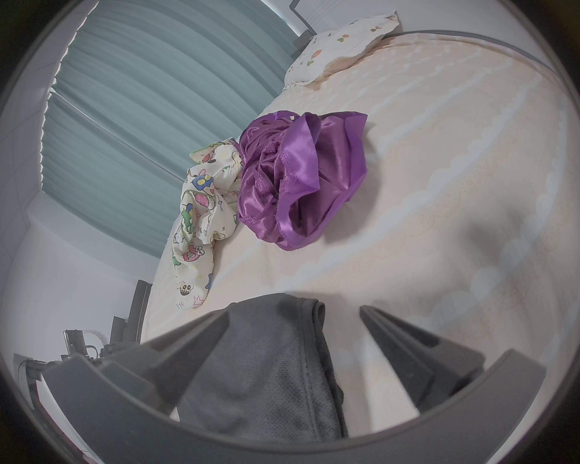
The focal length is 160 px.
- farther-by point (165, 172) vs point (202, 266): 104.6 cm
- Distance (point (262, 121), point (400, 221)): 27.6 cm
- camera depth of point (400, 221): 10.6 cm
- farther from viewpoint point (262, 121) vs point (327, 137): point (262, 121)
